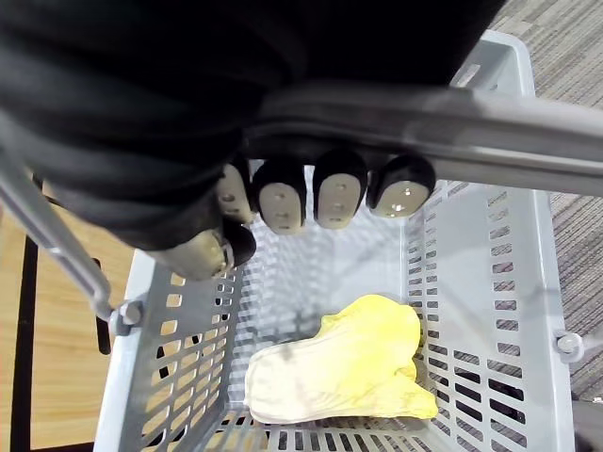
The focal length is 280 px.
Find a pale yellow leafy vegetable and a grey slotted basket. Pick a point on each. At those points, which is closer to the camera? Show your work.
Pale yellow leafy vegetable: at (354, 369), depth: about 27.9 cm
Grey slotted basket: at (469, 261), depth: about 23.8 cm
Compare the depths: 23.8 < 27.9
Closer: grey slotted basket
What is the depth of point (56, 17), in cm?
3.5
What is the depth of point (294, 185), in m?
0.086
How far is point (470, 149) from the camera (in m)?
0.082
